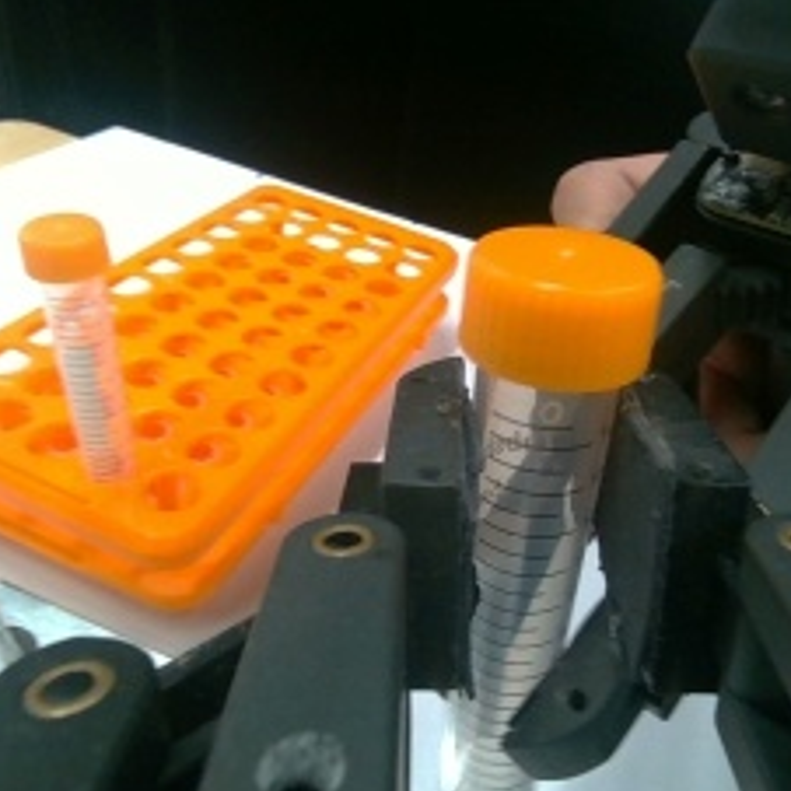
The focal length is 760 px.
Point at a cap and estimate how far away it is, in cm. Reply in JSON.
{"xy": [561, 299], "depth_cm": 7.9}
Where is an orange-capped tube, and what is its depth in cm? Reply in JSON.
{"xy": [61, 239], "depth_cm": 18.9}
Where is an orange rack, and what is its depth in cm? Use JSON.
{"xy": [278, 302], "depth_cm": 33.0}
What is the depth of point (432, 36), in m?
1.051
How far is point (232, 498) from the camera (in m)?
0.243
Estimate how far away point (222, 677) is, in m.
0.068
